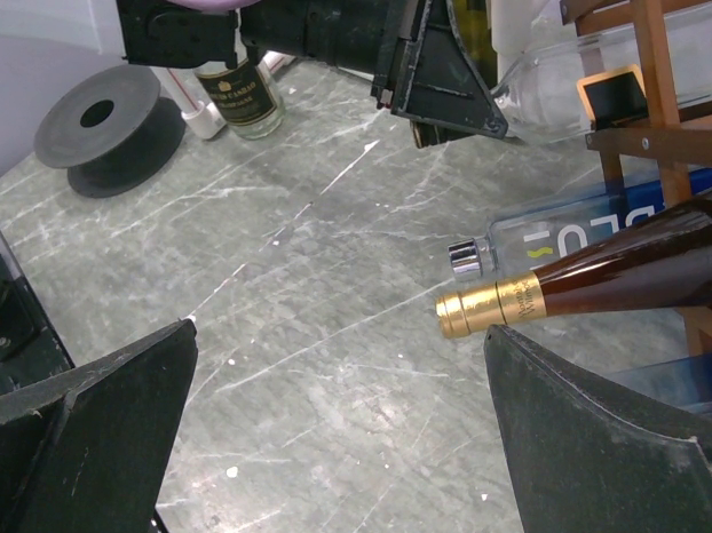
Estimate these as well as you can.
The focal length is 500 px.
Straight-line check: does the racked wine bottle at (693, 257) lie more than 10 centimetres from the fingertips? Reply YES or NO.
YES.

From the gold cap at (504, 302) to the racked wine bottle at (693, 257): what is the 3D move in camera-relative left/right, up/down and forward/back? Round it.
10 centimetres right / 3 centimetres up / 3 centimetres back.

